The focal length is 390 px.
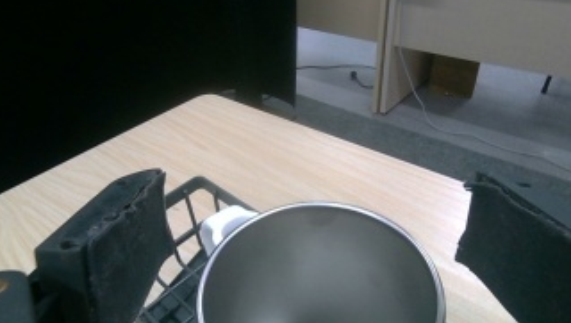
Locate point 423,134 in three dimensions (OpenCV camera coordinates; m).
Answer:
(0.590, -0.114, 1.663)

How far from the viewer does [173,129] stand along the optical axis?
0.531m

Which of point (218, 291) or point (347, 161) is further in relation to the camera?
point (347, 161)

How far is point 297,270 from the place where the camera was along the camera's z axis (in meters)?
0.181

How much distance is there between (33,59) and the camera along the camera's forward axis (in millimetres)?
785

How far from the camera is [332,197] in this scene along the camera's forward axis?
1.320 ft

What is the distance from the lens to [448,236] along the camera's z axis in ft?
1.148

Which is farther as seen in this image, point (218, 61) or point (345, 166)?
point (218, 61)

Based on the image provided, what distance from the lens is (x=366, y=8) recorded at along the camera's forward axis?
1.598m

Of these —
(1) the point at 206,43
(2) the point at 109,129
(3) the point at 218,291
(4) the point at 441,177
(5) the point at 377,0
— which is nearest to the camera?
(3) the point at 218,291

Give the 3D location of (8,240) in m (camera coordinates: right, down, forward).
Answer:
(-0.273, 0.077, 0.374)

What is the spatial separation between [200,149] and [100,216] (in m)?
0.425

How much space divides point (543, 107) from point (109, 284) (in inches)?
84.13

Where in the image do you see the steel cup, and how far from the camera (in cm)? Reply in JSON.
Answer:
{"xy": [322, 297], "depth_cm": 18.5}

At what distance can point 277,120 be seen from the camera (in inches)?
21.07

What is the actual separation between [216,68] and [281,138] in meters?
0.814

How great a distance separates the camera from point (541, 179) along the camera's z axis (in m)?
1.401

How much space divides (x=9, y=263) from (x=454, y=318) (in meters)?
0.383
